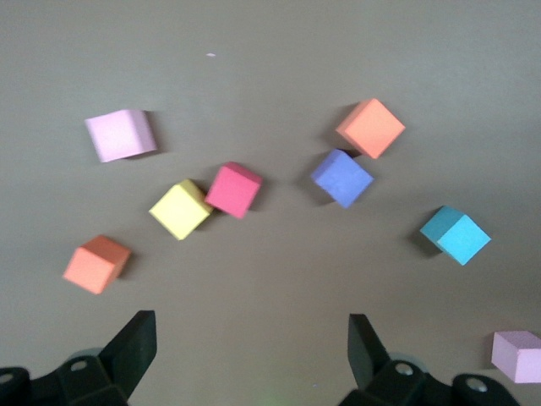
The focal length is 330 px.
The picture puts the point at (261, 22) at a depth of 481 millimetres.
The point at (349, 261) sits 571 millimetres from the camera.
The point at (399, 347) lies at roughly 611 millimetres from the camera.
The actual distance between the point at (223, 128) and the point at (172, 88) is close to 99 millimetres.
